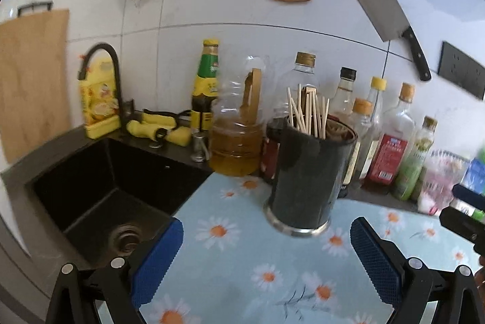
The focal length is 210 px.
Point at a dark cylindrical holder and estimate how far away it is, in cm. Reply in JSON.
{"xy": [312, 165], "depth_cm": 25.4}
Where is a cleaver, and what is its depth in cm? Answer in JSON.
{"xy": [394, 28], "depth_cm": 31.1}
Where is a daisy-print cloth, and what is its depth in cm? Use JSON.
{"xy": [248, 298], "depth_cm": 20.8}
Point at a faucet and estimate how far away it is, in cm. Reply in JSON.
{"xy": [106, 46], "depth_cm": 33.2}
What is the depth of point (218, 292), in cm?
20.8
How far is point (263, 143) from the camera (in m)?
0.419
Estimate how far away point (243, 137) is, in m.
0.391
